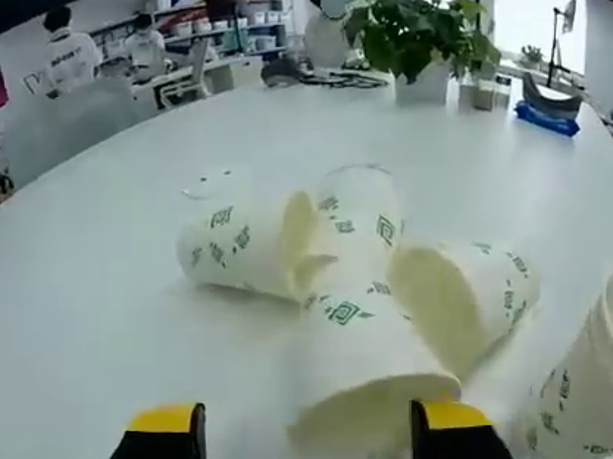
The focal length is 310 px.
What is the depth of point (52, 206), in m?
0.411
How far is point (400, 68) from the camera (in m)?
0.588
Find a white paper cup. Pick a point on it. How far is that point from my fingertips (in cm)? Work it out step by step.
Where the fingertips would meet: at (298, 378), depth ~ 12.4 cm
White paper cup: at (246, 244), depth ~ 18.0 cm
Forward = object depth - fingertip depth = 18.0 - 12.4 = 5.6 cm
Right of the fingertips ~ -3.1 cm
Down from the fingertips ~ -5.8 cm
Total distance = sqrt(forward**2 + right**2 + down**2) = sqrt(5.6**2 + (-3.1)**2 + (-5.8)**2) = 8.6 cm
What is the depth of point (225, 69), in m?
2.511
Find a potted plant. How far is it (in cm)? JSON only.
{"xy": [419, 38], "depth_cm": 52.1}
